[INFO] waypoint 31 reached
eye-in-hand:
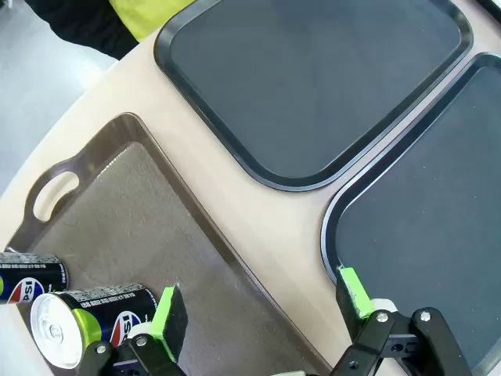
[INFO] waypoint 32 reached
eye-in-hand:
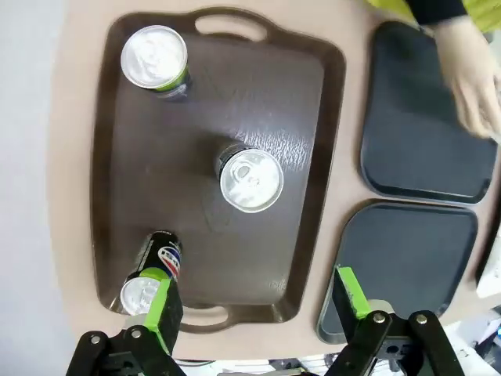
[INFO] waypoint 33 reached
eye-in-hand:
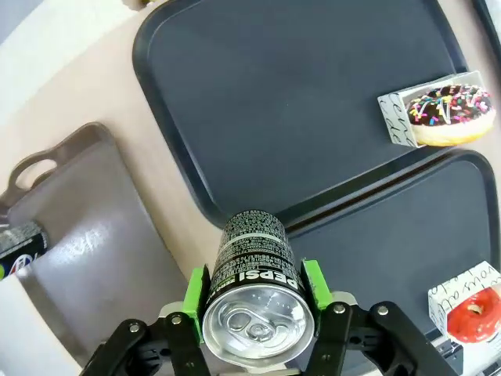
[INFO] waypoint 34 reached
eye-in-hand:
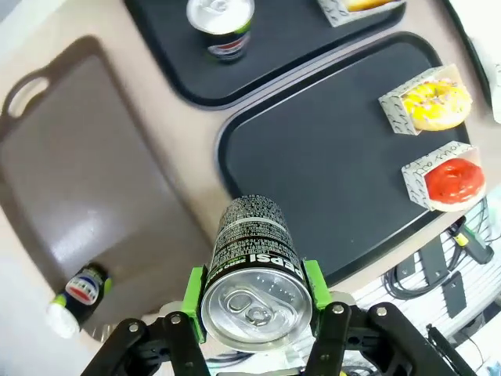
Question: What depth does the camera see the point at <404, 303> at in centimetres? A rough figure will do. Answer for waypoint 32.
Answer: Approx. 45 centimetres.

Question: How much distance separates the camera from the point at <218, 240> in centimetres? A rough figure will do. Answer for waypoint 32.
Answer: Approx. 36 centimetres.

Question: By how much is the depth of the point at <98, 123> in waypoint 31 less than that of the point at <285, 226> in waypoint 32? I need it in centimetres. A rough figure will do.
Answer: 8 centimetres.

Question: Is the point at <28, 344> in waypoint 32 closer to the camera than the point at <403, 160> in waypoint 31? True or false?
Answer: False.

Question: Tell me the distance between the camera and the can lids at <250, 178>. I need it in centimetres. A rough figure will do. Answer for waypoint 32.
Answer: Approx. 22 centimetres.

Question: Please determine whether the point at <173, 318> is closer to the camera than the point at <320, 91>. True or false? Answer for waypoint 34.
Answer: True.

